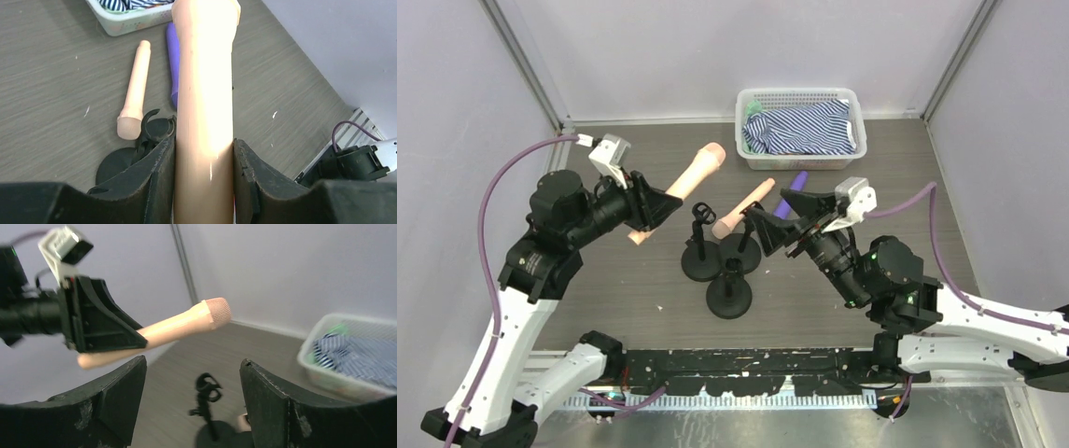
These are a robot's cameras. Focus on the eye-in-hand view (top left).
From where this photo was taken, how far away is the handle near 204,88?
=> 14.0 centimetres.
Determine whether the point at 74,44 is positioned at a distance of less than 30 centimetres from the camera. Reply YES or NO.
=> NO.
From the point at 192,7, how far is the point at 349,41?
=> 73.9 centimetres.
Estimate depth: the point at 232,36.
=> 16.8 centimetres.
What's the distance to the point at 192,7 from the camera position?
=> 16.0 centimetres.
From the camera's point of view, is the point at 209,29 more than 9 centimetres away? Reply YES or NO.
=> YES.
